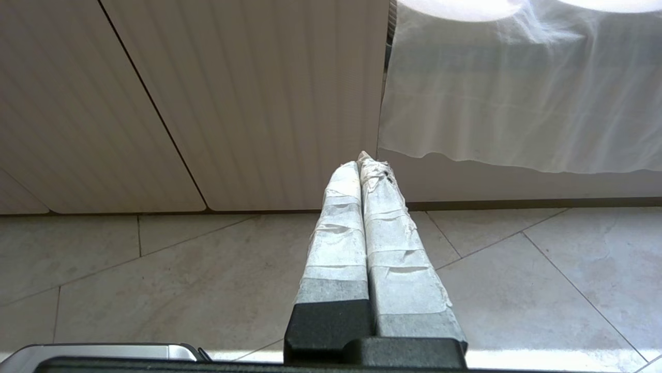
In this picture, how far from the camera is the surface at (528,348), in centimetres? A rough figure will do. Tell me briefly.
The estimated depth of the surface at (528,348) from the camera is 66cm.
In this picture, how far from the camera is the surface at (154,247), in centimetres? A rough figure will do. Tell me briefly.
The estimated depth of the surface at (154,247) from the camera is 85cm.
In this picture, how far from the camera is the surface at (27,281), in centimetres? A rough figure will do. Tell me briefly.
The estimated depth of the surface at (27,281) from the camera is 80cm.
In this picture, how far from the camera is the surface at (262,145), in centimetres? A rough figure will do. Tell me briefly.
The estimated depth of the surface at (262,145) from the camera is 68cm.
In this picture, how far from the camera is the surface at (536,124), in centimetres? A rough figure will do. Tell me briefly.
The estimated depth of the surface at (536,124) from the camera is 64cm.
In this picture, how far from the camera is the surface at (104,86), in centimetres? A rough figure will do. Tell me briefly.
The estimated depth of the surface at (104,86) from the camera is 57cm.
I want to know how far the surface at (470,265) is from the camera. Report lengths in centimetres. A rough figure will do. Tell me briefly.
The surface at (470,265) lies at roughly 78cm from the camera.
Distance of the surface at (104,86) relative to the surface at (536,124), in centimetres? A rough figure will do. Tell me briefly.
The estimated distance from the surface at (104,86) to the surface at (536,124) is 80cm.
